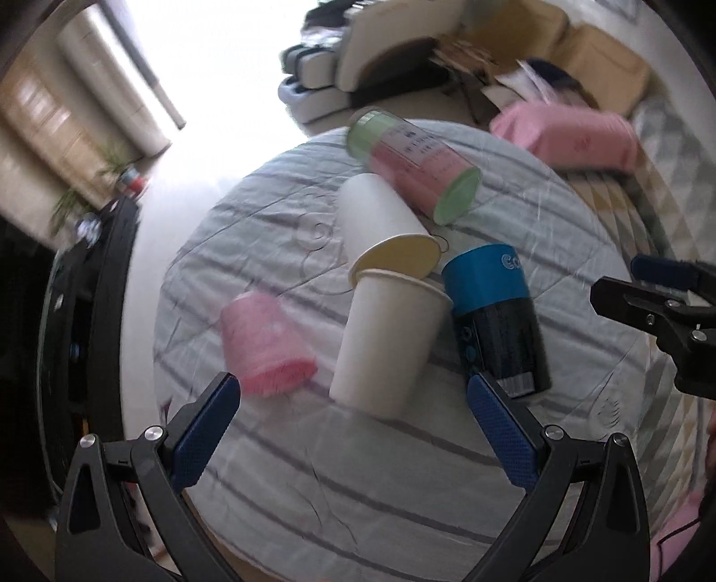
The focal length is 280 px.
### Looking at this photo, what's the depth of the point at <393, 498> (m)? A rough figure will do.
0.17 meters or so.

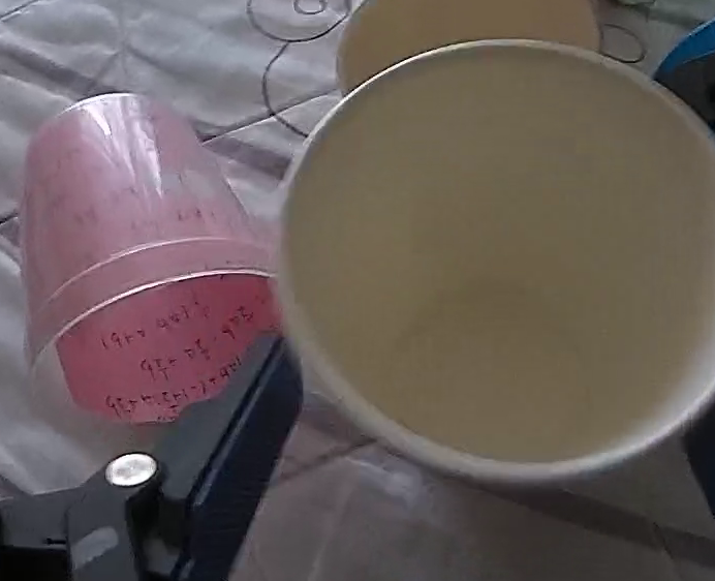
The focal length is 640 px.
### Looking at this photo, what's the depth of the point at <268, 419> (m)? A rough figure will do.
0.10 meters or so.

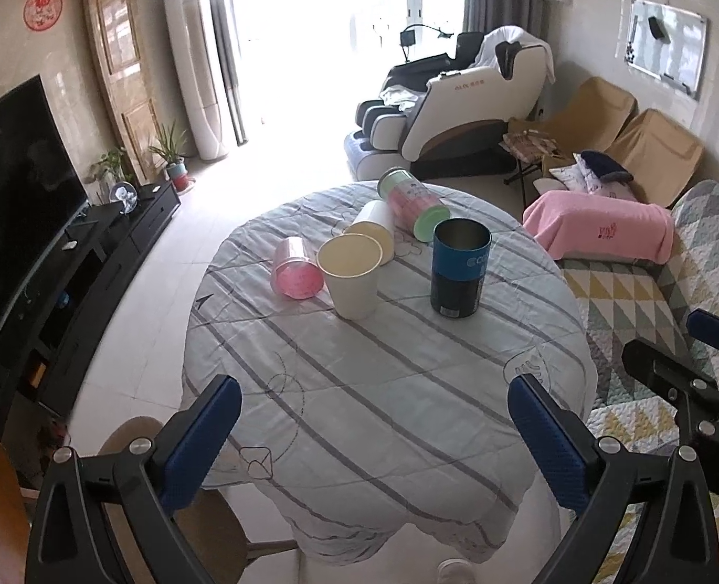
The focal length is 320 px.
### Looking at this photo, what's the depth of the point at <361, 305> (m)? A rough figure will do.
0.38 meters or so.

